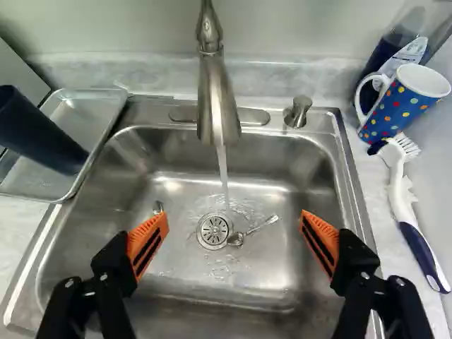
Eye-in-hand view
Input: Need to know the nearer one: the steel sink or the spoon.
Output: The steel sink
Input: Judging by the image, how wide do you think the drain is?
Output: 9.8 cm
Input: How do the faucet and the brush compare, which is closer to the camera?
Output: The faucet
